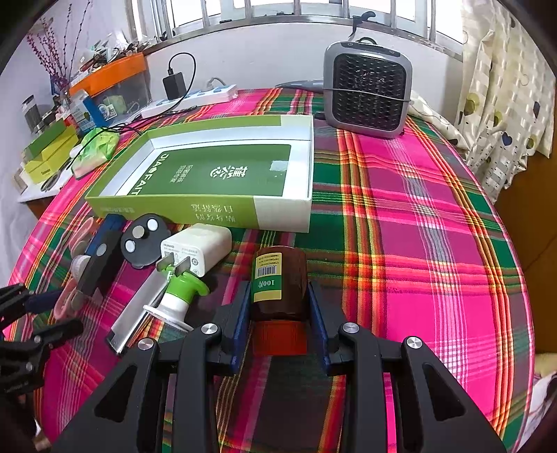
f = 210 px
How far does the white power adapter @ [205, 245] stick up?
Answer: 37 millimeters
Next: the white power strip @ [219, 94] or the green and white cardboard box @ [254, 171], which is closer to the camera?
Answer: the green and white cardboard box
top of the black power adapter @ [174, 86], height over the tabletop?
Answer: 85 millimeters
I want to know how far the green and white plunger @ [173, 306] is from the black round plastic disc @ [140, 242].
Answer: 72 millimeters
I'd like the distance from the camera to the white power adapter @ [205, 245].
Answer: 118 millimeters
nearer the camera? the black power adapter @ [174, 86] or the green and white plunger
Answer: the green and white plunger
